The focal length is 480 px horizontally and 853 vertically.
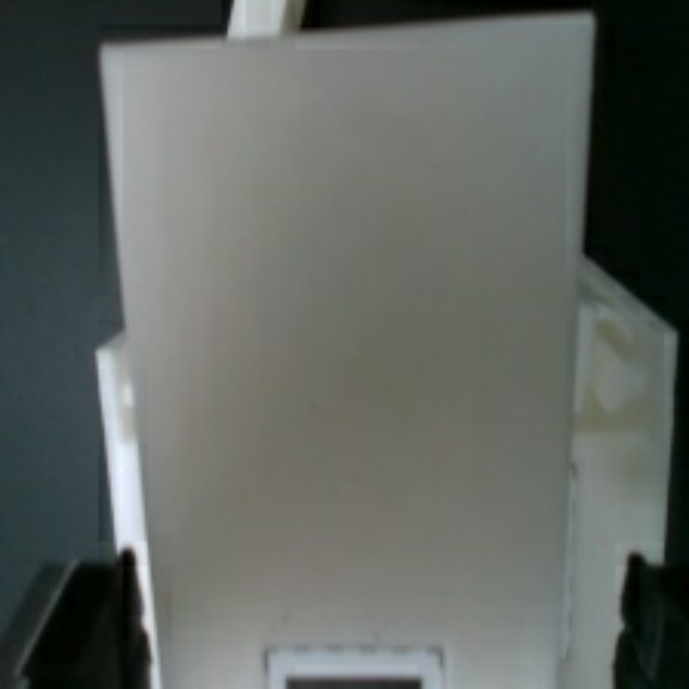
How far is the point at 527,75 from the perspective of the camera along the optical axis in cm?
5.6

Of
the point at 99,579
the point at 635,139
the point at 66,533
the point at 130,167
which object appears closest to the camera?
the point at 130,167

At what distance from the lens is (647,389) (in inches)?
3.79

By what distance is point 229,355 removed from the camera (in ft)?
0.21

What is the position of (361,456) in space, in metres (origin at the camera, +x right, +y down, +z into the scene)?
(0.002, 0.009, 0.065)

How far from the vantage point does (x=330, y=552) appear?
0.07 metres

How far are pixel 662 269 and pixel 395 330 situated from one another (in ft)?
0.68

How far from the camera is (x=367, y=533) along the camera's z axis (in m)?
0.07

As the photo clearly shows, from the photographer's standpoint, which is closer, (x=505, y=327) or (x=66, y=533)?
(x=505, y=327)

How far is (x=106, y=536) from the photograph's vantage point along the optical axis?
27.7 centimetres

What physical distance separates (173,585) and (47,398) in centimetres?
24.5

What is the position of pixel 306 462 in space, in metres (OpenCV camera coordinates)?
(-0.006, 0.009, 0.065)

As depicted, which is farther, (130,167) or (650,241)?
(650,241)

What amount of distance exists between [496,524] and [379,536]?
16 mm

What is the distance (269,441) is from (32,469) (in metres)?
0.27

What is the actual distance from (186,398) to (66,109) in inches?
8.97

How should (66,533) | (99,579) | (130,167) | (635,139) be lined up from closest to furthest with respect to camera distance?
(130,167), (99,579), (635,139), (66,533)

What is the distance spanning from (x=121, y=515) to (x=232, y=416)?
0.205 ft

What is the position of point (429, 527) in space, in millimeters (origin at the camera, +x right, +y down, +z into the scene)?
(11, 14, 66)

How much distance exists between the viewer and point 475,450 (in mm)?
64

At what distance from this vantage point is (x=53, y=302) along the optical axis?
0.856 feet

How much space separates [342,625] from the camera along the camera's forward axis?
69mm

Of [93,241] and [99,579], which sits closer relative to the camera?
[99,579]
